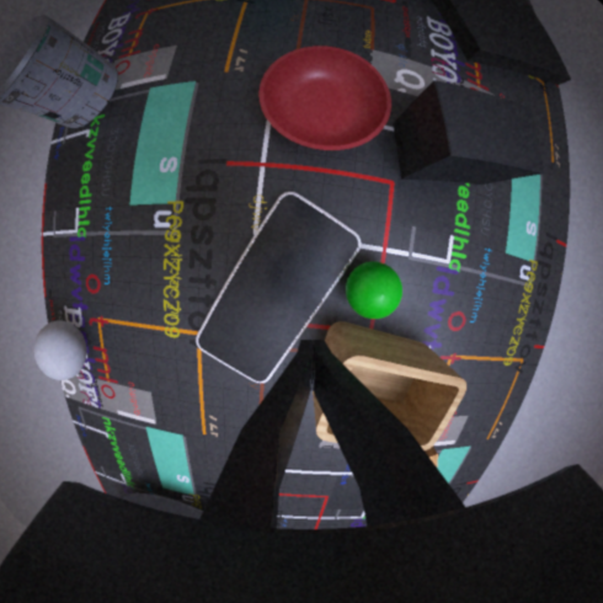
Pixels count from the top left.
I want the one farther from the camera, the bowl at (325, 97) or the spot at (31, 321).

The spot at (31, 321).

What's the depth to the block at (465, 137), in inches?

Around 4.3 inches.

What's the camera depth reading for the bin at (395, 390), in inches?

Around 8.8 inches.

